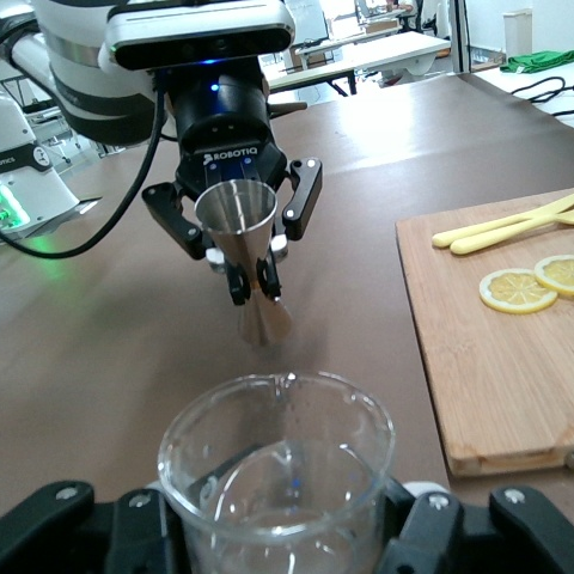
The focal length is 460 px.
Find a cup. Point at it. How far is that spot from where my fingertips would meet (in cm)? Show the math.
Where the fingertips would meet: pixel (306, 457), depth ~ 16.4 cm
Cup: pixel (276, 460), depth ~ 17.0 cm
Forward = object depth - fingertip depth = 17.0 - 16.4 = 0.6 cm
Right of the fingertips ~ -1.1 cm
Down from the fingertips ~ 0.3 cm
Straight-line distance = sqrt(forward**2 + right**2 + down**2) = sqrt(0.6**2 + (-1.1)**2 + 0.3**2) = 1.3 cm
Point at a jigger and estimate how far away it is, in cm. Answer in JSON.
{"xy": [236, 208], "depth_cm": 26.6}
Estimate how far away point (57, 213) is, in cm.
92.0
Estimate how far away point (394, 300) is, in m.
0.417
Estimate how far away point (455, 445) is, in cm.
25.2
